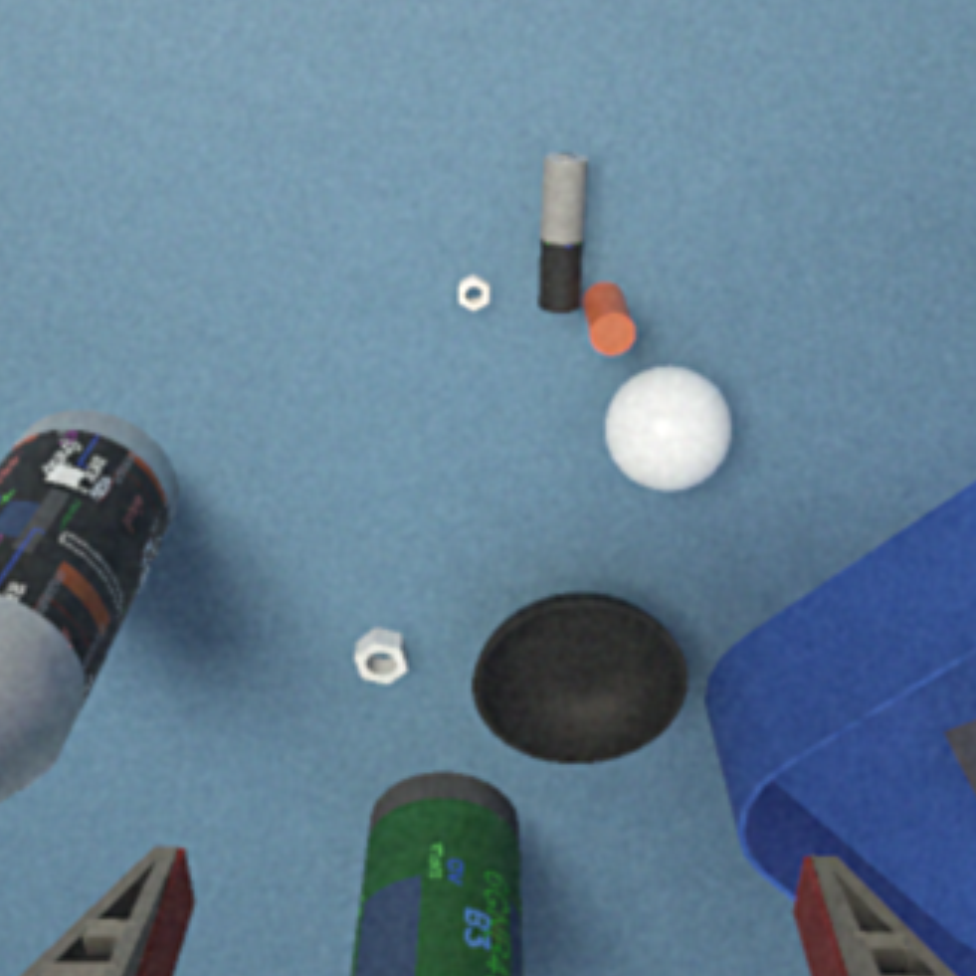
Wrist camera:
Along the tool axis, the battery near [562, 231] sits beyond the tool tip by 243 millimetres.
The gap from the gripper tips to the ball near [670, 428] is around 232 millimetres.
The nut near [467, 285] is located 253 millimetres from the end effector's fingertips.
The lateral and vertical move bringing the gripper in line with the bottle near [440, 905] is 20 millimetres left and 252 millimetres down.
Distance from the claw tips to the bowl near [580, 679] is estimated at 323 millimetres.
The planar move that aligns the end effector with the battery near [562, 231] is 21 millimetres right and 6 millimetres up.
Lining my fingers up with the cap near [607, 317] takes a sideways move of 35 millimetres right.
The gap from the gripper tips to the nut near [386, 646] is around 306 millimetres.
